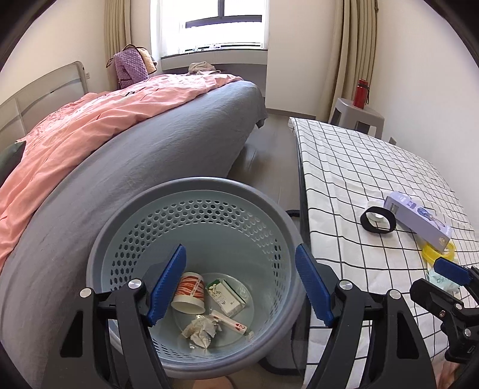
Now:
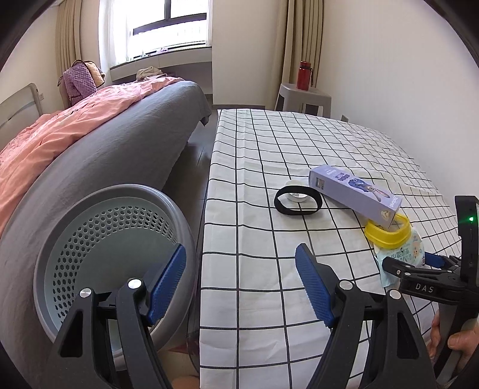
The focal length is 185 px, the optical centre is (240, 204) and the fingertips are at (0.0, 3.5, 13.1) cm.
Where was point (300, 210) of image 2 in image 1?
[378, 229]
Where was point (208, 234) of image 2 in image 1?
[317, 241]
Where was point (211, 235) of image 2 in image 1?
[319, 243]
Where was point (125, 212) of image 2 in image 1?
[208, 206]
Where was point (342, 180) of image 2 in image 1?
[413, 208]
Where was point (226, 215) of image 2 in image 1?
[328, 225]
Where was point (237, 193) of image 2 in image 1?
[332, 206]
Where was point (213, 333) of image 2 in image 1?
[323, 332]
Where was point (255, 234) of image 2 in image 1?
[349, 245]
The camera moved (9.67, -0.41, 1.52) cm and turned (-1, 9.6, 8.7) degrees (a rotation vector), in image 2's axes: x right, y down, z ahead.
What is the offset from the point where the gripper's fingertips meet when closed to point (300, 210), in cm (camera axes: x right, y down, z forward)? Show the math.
Same point in image 1: (378, 229)
Lens distortion: too large to triangulate
Estimated depth ≈ 25.2 cm
Right of the camera ≈ 8.5 cm
Down from the camera ≈ 0.9 cm
From the fingertips = (right, down, depth) - fingertips = (8.5, 0.9, 25.2) - (0.0, 3.5, 13.1) = (8.5, -2.6, 12.1) cm
Between the fingers? no
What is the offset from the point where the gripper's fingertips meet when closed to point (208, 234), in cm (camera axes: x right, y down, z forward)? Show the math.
Same point in image 1: (317, 241)
Lens distortion: too large to triangulate
Estimated depth ≈ 20.3 cm
Right of the camera = (x - centre x) × depth / focal length = (208 - 240) × 20.3 / 185 = -3.5 cm
Down from the camera = (y - centre y) × depth / focal length = (234 - 204) × 20.3 / 185 = 3.3 cm
From the fingertips = (right, down, depth) - fingertips = (-3.5, 3.3, 20.3) - (0.0, 3.5, 13.1) = (-3.5, -0.2, 7.2) cm
Between the fingers? no
